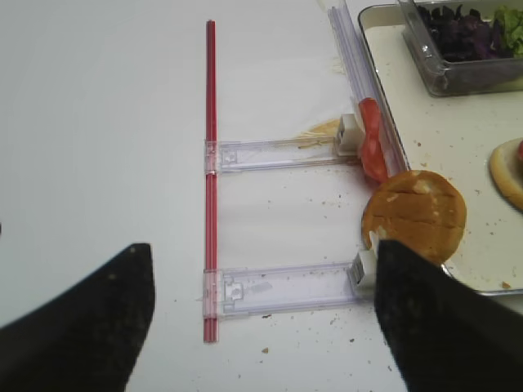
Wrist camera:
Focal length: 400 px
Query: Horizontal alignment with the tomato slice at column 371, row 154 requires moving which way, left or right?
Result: Right.
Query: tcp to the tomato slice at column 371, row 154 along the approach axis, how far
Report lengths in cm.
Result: 23.6 centimetres.
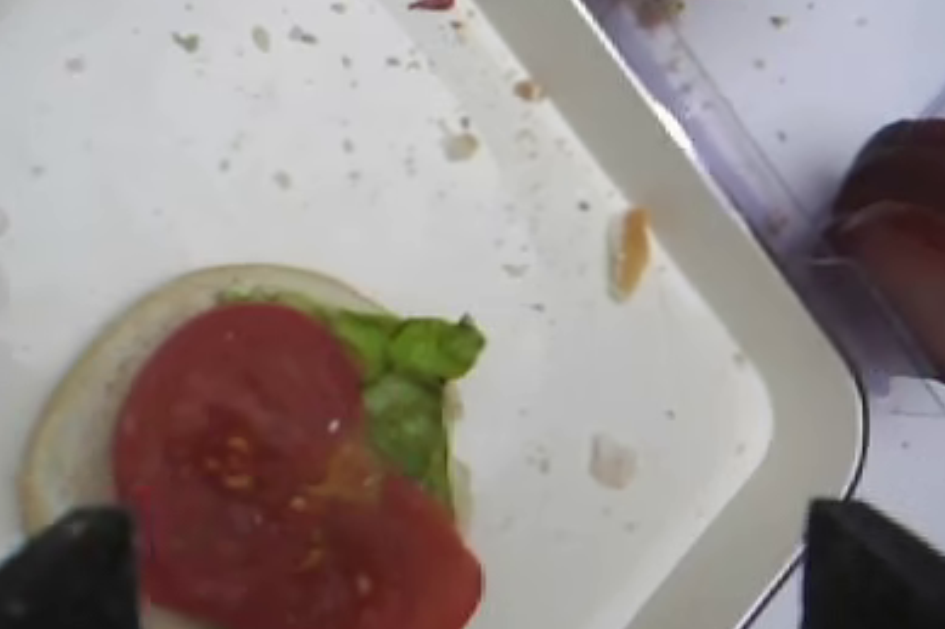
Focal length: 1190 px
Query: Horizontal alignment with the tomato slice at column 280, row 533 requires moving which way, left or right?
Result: Left.
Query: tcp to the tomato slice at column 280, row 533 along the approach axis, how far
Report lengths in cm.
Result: 9.7 centimetres.
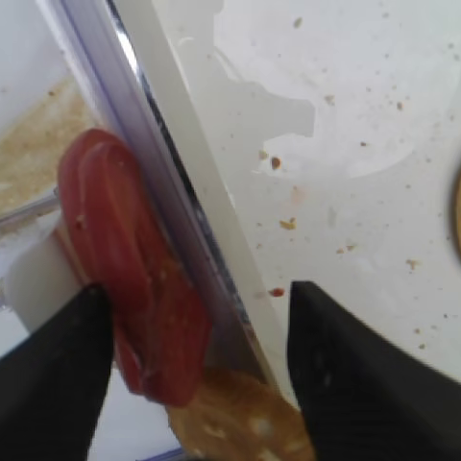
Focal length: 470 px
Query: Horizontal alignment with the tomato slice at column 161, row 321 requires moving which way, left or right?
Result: Left.
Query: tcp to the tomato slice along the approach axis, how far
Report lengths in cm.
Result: 0.6 centimetres.
